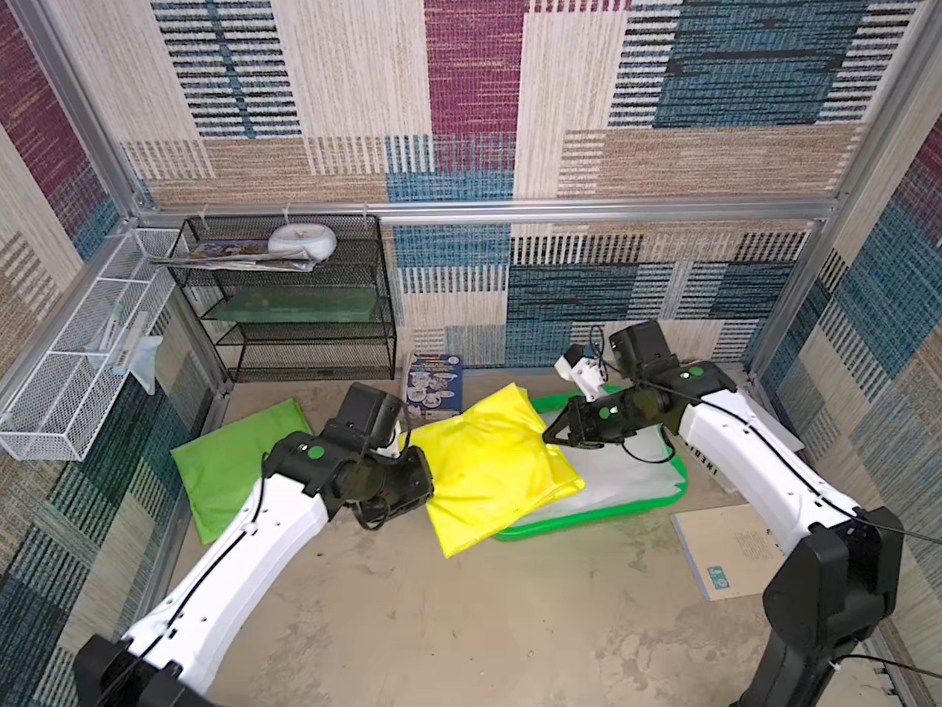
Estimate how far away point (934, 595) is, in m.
0.802
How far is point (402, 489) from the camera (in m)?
0.677
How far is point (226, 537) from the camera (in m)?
0.474
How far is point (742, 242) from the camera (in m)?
1.038
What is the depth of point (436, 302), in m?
1.133
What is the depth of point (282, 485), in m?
0.511
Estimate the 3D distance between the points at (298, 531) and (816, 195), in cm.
100.7
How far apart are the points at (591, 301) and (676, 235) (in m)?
0.200
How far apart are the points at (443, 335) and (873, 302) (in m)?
0.764
